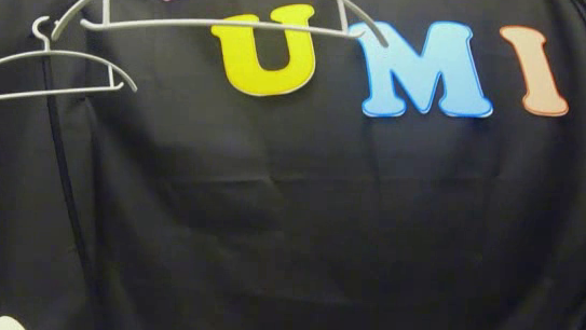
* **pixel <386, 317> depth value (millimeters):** 889
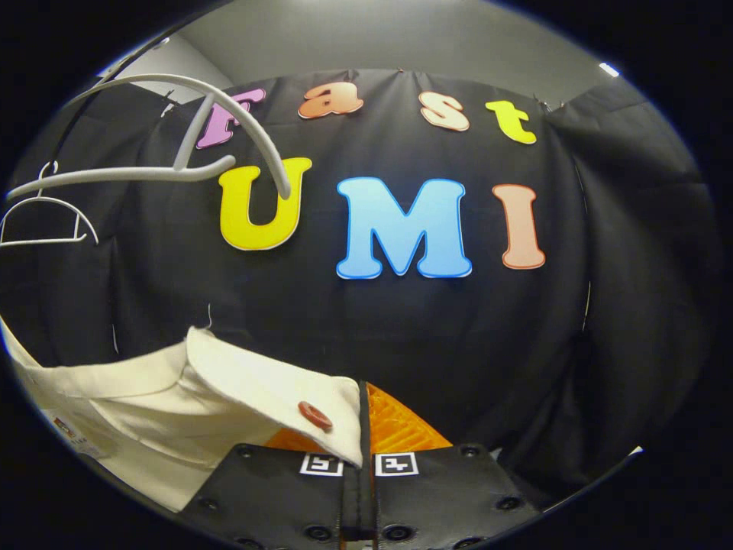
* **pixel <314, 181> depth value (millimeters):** 603
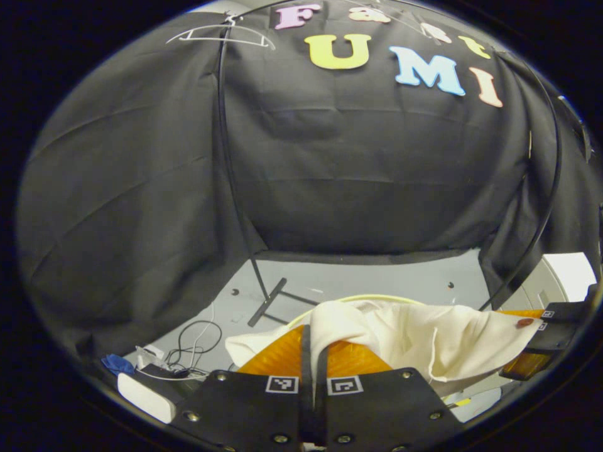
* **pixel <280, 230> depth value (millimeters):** 1026
